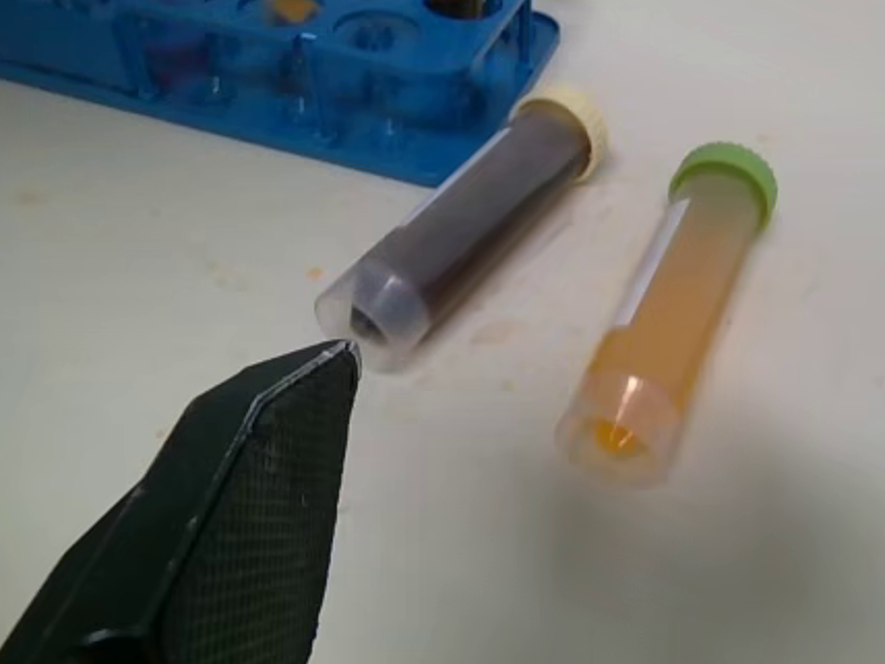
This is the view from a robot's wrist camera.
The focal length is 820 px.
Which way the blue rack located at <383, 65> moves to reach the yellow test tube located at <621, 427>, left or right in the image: right.
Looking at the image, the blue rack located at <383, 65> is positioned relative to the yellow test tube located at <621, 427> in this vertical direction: up.
